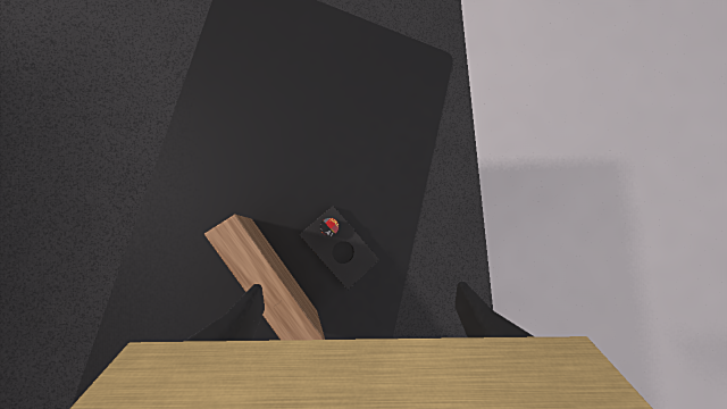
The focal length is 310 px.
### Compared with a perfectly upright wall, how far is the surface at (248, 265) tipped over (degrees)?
90

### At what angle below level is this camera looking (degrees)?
76

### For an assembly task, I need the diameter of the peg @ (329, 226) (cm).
2

